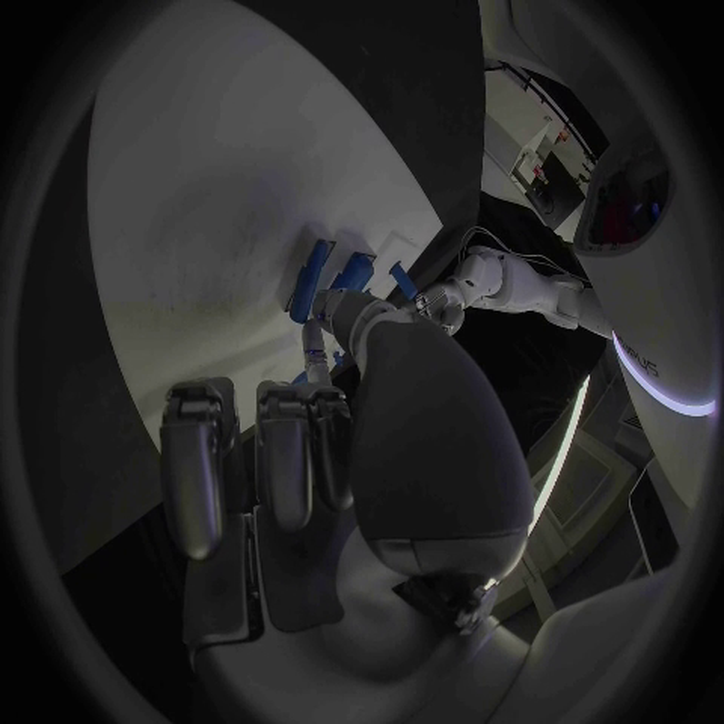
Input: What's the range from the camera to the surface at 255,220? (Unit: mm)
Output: 93
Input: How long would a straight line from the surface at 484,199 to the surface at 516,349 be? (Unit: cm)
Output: 78.8
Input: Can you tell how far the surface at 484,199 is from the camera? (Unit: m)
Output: 1.003
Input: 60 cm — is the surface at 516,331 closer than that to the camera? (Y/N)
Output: N.
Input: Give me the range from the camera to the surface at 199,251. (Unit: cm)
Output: 7.9
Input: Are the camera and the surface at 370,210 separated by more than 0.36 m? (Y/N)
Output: N.
